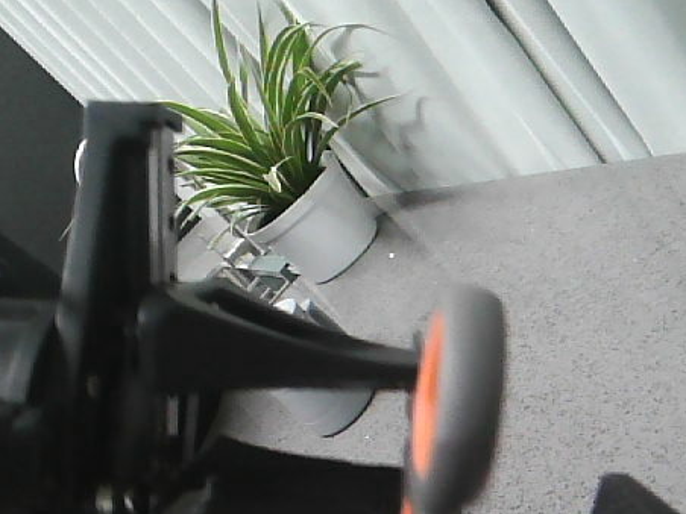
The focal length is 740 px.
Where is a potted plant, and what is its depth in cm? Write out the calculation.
Position in the image: (260, 164)
Edge pixels: (245, 229), (327, 28)
Size in pixels = √((327 − 245)² + (229 − 28)²) = 217 px
Physical size ≈ 29.6 cm
Depth = focal length × physical size ÷ size in pixels = 740 × 29.6 ÷ 217 = 100.9 cm
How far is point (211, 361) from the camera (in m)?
0.194
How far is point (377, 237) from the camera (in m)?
1.145
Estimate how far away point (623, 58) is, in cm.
68.2
